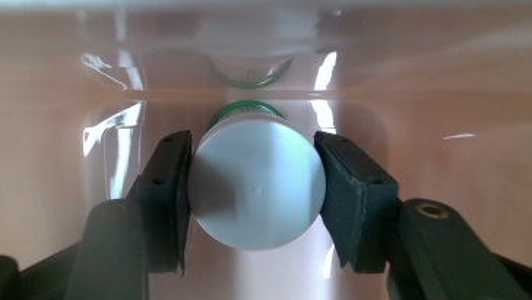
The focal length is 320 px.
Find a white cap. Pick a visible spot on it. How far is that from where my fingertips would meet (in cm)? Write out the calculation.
Where the fingertips would meet: pixel (249, 155), depth: about 11.2 cm
White cap: pixel (256, 174), depth: about 8.4 cm
Ahead = object depth - fingertip depth = 8.4 - 11.2 = -2.8 cm
Right of the fingertips: about 0.0 cm
Down from the fingertips: about 0.3 cm
Straight-line distance = sqrt(ahead^2 + right^2 + down^2) = sqrt((-2.8)^2 + 0.0^2 + 0.3^2) = 2.8 cm
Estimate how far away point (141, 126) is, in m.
0.15
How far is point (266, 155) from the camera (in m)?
0.08
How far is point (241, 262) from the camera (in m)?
0.15
